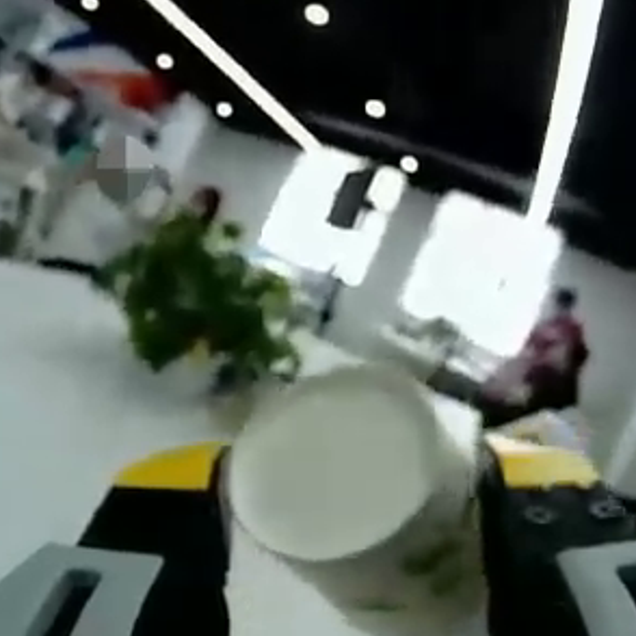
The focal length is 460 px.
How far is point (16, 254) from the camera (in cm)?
238.9
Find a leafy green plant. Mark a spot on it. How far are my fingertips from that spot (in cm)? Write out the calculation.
Where the fingertips would meet: at (335, 429), depth ≈ 12.4 cm
Leafy green plant: at (189, 290), depth ≈ 68.5 cm
Ahead = object depth - fingertip depth = 68.5 - 12.4 = 56.1 cm
Right of the fingertips ≈ -23.7 cm
Down from the fingertips ≈ 1.0 cm
Total distance = √(ahead² + right² + down²) = √(56.1² + (-23.7)² + 1.0²) = 60.9 cm
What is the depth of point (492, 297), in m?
5.161
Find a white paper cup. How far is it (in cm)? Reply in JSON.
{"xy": [351, 481], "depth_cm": 9.3}
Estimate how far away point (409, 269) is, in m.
5.473
